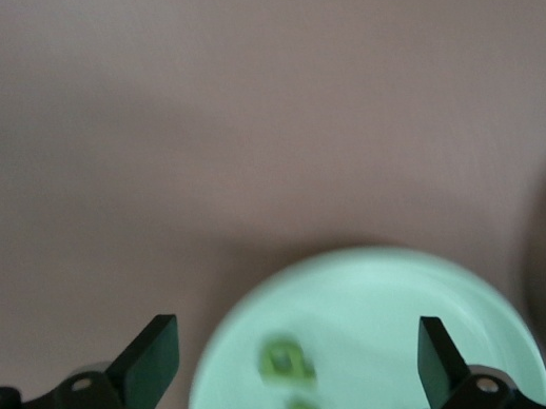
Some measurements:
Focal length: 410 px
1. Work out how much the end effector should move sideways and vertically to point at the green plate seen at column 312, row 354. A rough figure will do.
Right 0 cm, down 4 cm.
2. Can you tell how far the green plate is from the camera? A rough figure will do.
Approx. 24 cm.
